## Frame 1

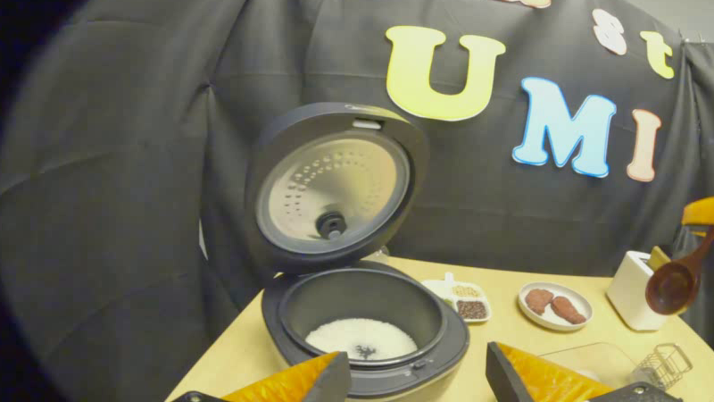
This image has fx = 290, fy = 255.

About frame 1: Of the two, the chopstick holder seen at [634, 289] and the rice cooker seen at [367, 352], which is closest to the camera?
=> The rice cooker.
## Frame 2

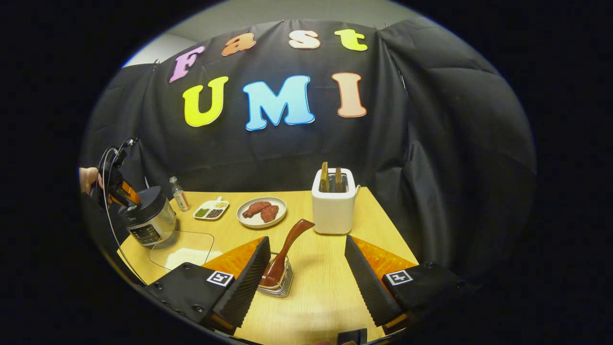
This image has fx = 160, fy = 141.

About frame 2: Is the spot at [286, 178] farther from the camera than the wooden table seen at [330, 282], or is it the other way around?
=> The spot at [286, 178].
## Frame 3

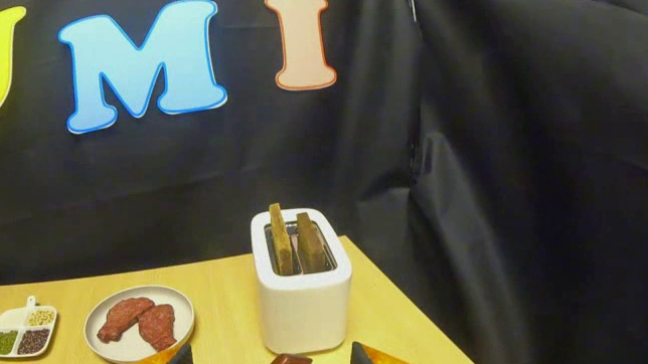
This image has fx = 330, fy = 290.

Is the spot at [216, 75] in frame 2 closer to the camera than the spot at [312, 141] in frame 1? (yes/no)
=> No.
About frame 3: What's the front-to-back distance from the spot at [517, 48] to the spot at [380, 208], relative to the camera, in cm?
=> 27.6 cm.
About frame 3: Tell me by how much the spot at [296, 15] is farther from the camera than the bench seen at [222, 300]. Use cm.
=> 20.9 cm.
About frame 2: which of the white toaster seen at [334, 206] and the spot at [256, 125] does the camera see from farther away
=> The spot at [256, 125].
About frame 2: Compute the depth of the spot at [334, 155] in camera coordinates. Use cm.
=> 78.3 cm.
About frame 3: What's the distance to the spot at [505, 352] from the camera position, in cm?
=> 64.6 cm.
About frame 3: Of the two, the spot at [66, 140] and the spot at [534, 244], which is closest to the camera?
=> The spot at [66, 140].
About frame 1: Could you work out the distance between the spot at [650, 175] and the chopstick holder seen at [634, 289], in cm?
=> 60.9 cm.
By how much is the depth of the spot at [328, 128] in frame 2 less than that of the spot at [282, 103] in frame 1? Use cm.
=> 12.0 cm.
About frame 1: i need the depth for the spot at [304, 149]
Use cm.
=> 31.7 cm.
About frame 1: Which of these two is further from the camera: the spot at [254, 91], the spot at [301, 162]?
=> The spot at [254, 91].
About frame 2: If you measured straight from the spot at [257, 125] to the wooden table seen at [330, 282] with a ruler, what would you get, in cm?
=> 78.0 cm.
